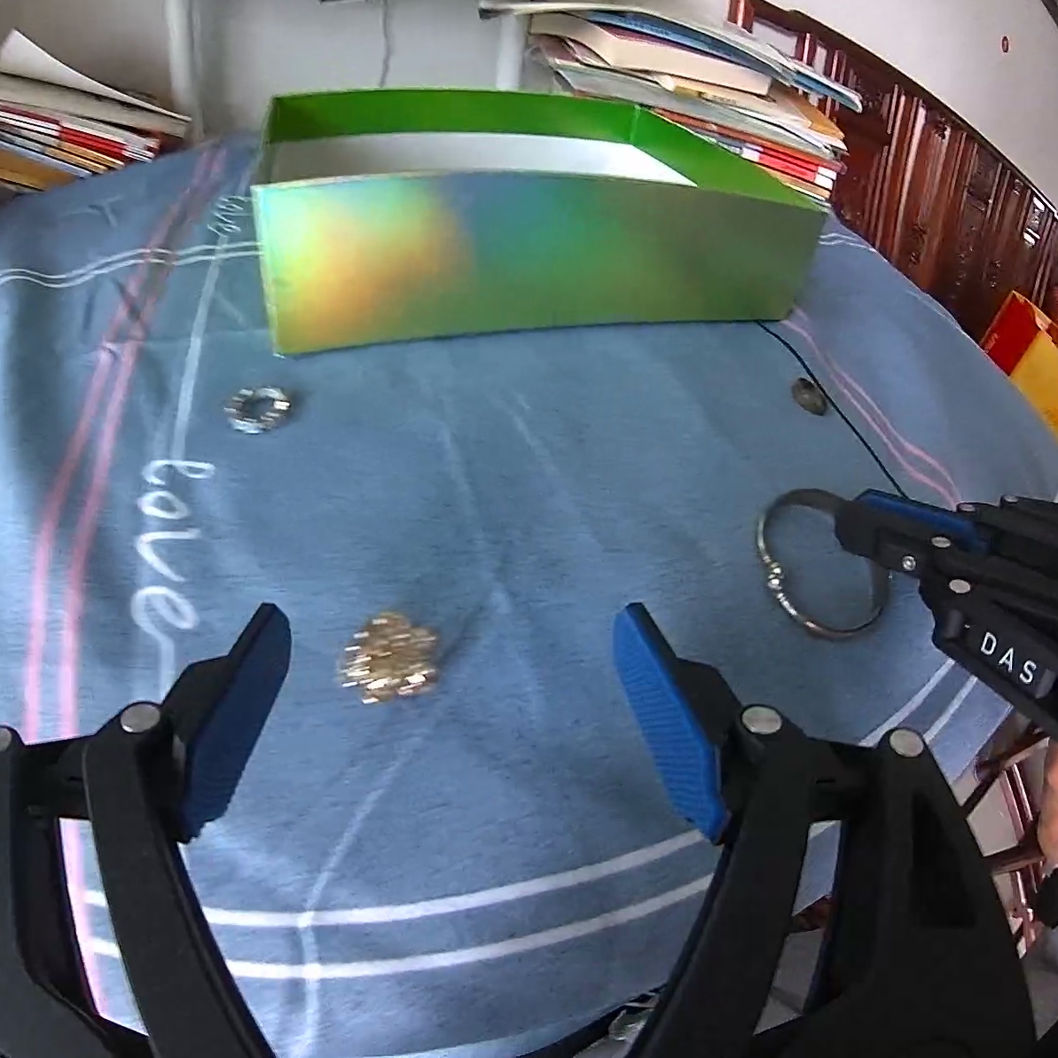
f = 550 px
(1) So if the green holographic box at x=521, y=260 were to go to where the gold brooch at x=392, y=660 is, what's that move in the camera's left/right, up/down and forward/back? In inches, please.
Solution: Left 1.7 inches, then down 5.1 inches, then back 2.7 inches
(2) Is the gold brooch over 0.39 inches across?
Solution: Yes
